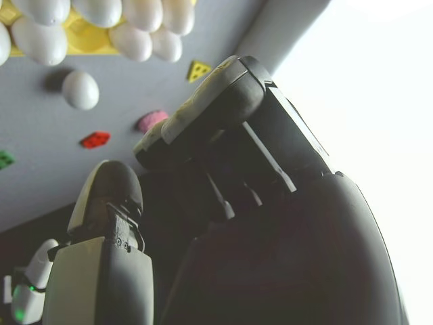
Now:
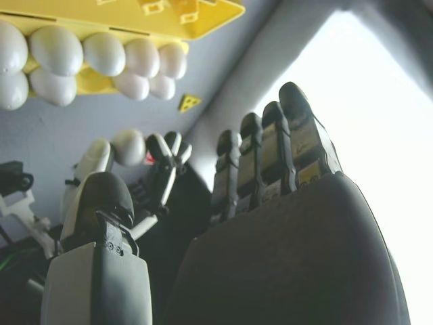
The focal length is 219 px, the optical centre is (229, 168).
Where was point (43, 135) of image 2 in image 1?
[41, 107]
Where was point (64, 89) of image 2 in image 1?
[51, 44]
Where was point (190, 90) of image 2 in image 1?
[199, 55]
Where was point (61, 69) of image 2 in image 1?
[44, 16]
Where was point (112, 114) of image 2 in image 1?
[114, 82]
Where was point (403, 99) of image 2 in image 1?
out of view
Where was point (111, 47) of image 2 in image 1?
out of view
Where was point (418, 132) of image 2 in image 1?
out of view
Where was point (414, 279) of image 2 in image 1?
out of view
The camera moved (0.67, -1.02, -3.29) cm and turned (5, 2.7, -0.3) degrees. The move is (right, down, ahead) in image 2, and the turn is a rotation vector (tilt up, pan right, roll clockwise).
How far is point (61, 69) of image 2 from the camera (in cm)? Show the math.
Same point in image 1: (44, 16)
Lens distortion: too large to triangulate
Depth by eye: about 18.5 cm
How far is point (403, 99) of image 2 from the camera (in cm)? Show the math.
Same point in image 1: out of view, so can't triangulate
Depth by eye: about 32.5 cm
